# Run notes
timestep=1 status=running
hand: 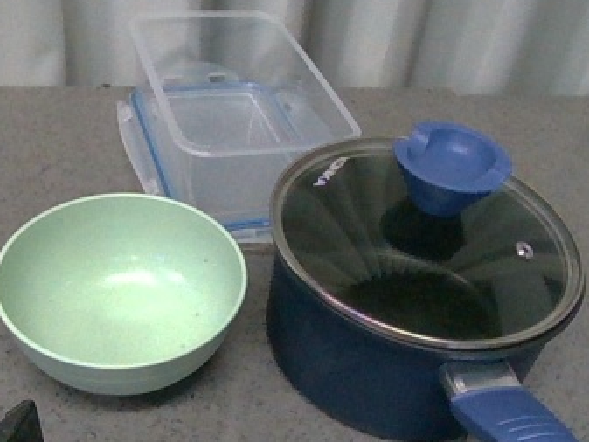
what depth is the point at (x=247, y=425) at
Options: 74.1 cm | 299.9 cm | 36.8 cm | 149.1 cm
36.8 cm
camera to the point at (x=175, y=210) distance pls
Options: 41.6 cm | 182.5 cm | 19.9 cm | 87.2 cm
41.6 cm
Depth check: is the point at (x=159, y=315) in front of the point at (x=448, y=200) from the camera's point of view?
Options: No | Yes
No
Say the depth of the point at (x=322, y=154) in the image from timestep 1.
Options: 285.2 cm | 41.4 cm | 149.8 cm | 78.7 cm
41.4 cm
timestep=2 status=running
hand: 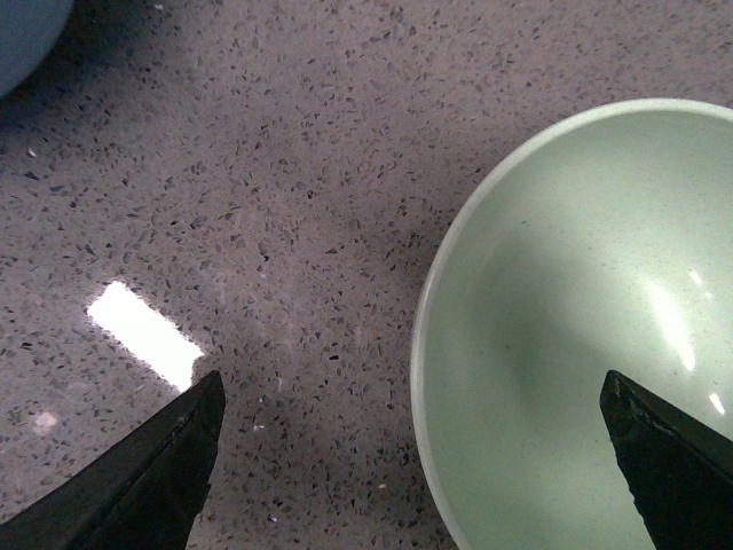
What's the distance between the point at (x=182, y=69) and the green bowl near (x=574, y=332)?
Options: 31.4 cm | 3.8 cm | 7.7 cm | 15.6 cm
15.6 cm
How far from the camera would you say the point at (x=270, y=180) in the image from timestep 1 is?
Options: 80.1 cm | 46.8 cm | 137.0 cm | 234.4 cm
46.8 cm
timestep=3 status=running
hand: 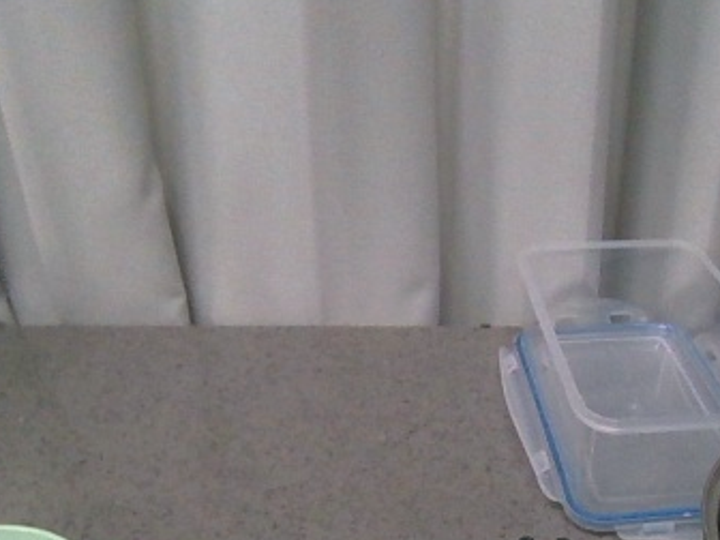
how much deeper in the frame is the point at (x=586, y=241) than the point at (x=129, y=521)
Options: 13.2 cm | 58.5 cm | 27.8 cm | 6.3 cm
13.2 cm
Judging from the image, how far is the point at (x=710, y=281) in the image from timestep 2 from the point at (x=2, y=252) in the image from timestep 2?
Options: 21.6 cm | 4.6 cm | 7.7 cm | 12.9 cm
21.6 cm
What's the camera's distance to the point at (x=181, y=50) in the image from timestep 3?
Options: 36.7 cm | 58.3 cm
58.3 cm
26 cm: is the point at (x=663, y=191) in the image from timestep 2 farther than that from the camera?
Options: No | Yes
No
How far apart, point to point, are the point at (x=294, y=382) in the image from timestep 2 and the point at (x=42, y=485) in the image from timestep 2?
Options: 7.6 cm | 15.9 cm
7.6 cm
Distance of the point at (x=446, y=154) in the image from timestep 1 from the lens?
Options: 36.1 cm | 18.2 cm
36.1 cm
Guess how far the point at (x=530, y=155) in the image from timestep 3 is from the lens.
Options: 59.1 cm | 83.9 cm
59.1 cm
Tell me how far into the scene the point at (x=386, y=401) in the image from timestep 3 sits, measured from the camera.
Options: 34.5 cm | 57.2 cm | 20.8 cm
57.2 cm
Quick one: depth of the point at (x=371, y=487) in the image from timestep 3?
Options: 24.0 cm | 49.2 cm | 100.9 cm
49.2 cm
